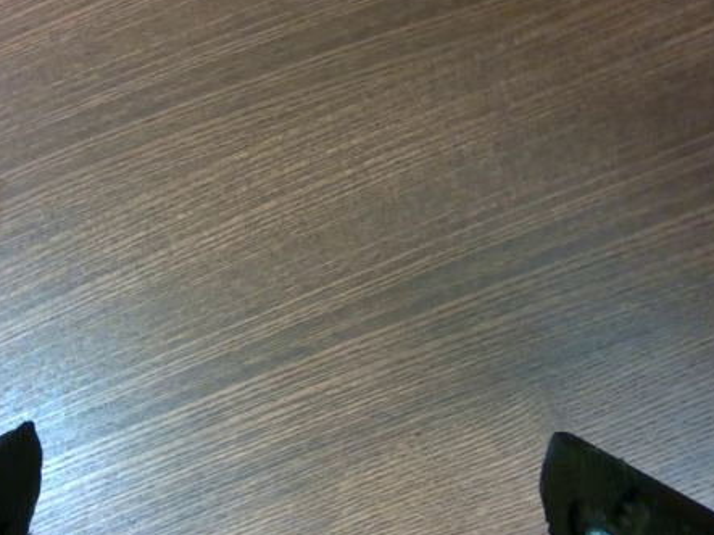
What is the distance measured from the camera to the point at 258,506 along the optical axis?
0.215 m

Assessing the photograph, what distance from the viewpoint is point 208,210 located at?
0.752 ft

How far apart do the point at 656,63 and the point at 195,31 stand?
20.8 cm

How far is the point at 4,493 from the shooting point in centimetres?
7.6

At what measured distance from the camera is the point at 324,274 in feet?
0.748

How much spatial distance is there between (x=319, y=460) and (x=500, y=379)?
8.2 cm

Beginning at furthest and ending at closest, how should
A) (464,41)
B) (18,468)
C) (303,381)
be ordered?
(464,41)
(303,381)
(18,468)

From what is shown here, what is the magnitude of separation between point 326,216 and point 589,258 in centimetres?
11.2

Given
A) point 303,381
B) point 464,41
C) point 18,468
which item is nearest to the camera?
point 18,468

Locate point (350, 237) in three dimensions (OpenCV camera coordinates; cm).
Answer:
(-0.3, -1.3, 23.0)

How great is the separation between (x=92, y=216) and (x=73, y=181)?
2.0 cm

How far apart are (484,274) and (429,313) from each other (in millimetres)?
29

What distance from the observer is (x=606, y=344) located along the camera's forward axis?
23.0cm

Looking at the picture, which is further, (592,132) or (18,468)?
(592,132)

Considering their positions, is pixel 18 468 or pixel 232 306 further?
pixel 232 306

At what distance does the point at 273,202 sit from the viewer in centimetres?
23.1

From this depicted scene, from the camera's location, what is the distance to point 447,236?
0.762ft

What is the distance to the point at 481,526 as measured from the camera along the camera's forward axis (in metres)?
0.219

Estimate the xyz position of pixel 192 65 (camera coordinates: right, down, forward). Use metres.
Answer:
(-0.077, -0.095, 0.237)

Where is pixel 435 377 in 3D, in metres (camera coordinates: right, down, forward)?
(0.032, 0.046, 0.225)

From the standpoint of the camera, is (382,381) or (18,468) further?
(382,381)

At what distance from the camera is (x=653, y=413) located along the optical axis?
8.94 inches

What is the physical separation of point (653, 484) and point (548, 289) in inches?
6.30
